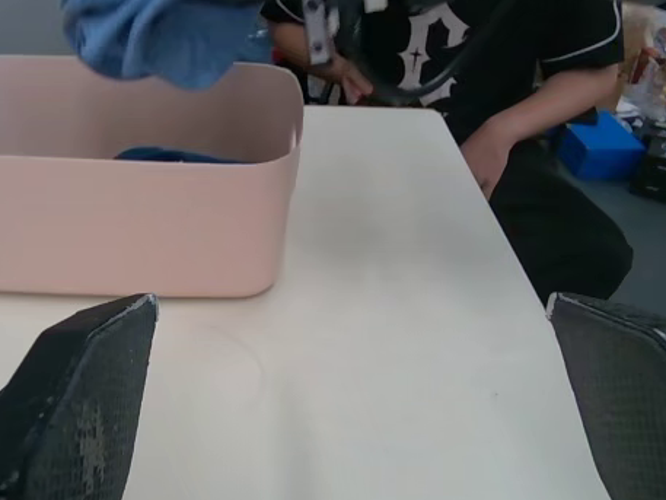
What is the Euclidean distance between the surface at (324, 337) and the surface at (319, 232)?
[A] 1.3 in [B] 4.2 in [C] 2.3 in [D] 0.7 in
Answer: B
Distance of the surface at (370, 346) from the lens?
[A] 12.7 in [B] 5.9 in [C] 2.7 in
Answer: A
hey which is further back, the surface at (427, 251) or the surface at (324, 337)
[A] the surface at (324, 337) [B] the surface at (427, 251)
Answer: B
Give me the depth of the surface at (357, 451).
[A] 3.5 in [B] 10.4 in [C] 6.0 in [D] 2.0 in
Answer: B
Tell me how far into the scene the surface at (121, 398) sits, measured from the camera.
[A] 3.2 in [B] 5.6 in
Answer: A
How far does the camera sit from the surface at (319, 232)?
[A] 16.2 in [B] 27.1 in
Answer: A
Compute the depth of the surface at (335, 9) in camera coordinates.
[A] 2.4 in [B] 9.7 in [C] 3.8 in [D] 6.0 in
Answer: B
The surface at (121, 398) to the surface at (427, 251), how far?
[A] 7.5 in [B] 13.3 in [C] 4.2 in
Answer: B
